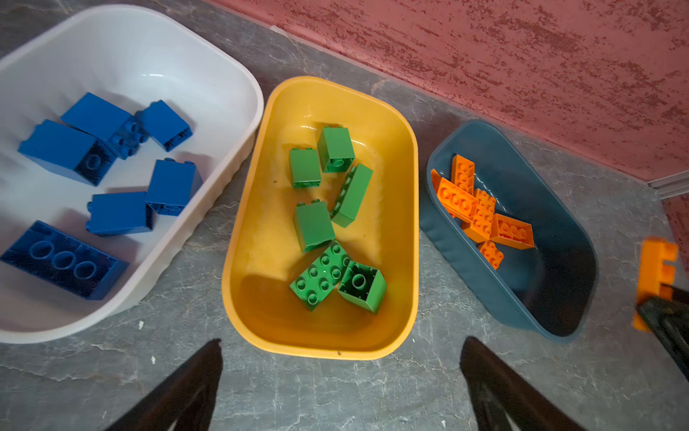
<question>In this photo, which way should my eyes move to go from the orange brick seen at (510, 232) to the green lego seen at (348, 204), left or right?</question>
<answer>left</answer>
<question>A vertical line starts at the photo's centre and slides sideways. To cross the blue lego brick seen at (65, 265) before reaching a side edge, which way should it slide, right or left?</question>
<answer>left</answer>
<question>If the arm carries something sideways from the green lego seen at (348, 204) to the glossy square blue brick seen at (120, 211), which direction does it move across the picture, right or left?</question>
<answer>left</answer>
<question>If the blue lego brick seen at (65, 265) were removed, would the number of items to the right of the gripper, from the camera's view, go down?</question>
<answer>no</answer>
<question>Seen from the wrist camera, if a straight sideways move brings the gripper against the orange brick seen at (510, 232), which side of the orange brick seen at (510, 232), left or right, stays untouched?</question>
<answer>right</answer>
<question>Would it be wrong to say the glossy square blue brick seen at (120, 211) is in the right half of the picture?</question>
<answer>yes</answer>
